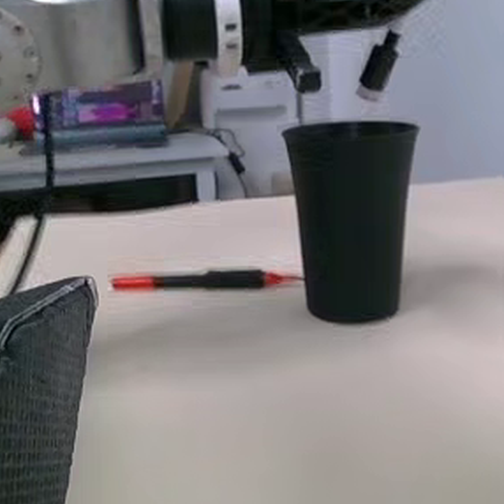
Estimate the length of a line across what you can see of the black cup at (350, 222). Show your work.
Real size ≈ 6.4 cm
Edges: (299, 224), (406, 221)
Size in pixels = √((406 - 299)² + (224 - 221)²) = 107 px
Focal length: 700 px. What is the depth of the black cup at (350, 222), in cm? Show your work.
Depth = focal length · real size / size in pixels = 700 · 6.4 / 107 = 41.9 cm
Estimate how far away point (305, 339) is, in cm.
40.5
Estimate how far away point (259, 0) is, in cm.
32.7
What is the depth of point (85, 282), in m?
0.100
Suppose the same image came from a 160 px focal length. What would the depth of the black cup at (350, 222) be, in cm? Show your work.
Depth = focal length · real size / size in pixels = 160 · 6.4 / 107 = 9.6 cm
